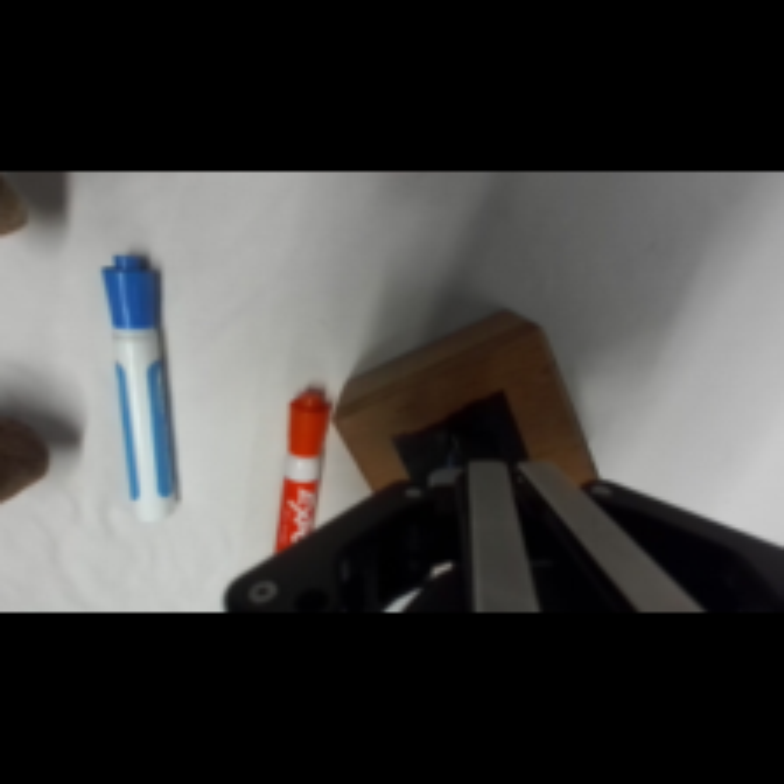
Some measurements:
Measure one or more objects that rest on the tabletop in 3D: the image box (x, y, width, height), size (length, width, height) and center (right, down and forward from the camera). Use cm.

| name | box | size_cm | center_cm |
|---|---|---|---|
| blue marker | [105, 256, 70, 266] | [11.7, 1.8, 1.5] | [-10.9, 0.2, 18.8] |

